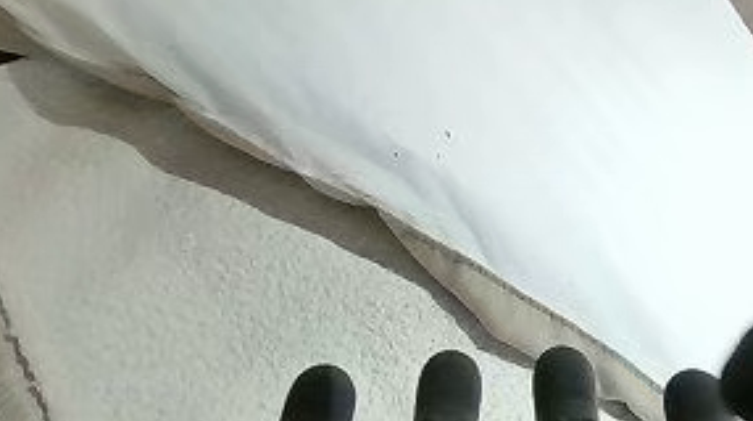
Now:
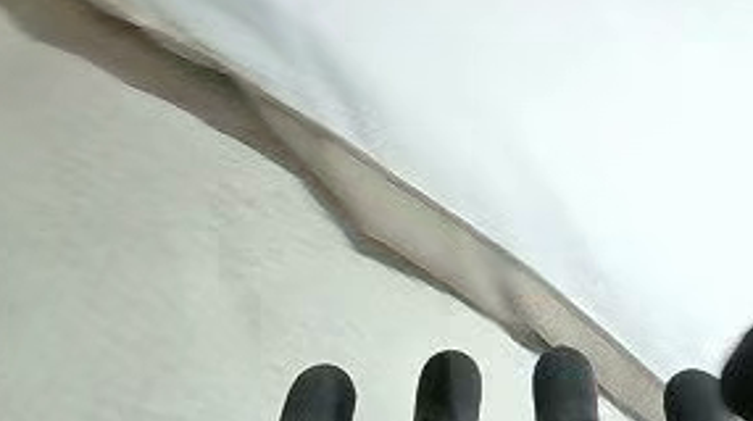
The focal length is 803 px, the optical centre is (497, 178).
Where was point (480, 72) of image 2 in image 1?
[558, 191]
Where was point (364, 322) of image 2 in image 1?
[503, 409]
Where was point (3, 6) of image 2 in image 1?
[143, 144]
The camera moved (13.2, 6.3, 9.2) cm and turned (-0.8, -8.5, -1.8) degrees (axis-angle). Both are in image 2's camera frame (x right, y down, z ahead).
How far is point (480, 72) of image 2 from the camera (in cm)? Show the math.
Match in image 1: (558, 191)
Lens distortion: small
Without the rotation = (558, 191) rotated by (0.8, 8.5, 1.8) degrees = (680, 184)
Shift in x = 680 - 480 = 200 px
Pixels from centre = 680 - 497 = 183 px
Depth = (focal length * move right - pixels from centre * move ahead) / shift = (803 * 13.2 - 183 * 9.2) / 200 = (10599.6 - 1683.6) / 200 = 8916 / 200 = 44.6 cm
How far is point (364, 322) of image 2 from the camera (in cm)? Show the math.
Match in image 1: (503, 409)
Lens distortion: small
Without the rotation = (503, 409) rotated by (0.8, 8.5, 1.8) degrees = (616, 401)
Shift in x = 616 - 364 = 252 px
Pixels from centre = 616 - 497 = 119 px
Depth = (focal length * move right - pixels from centre * move ahead) / shift = (803 * 13.2 - 119 * 9.2) / 252 = (10599.6 - 1094.8) / 252 = 9504.8 / 252 = 37.7 cm
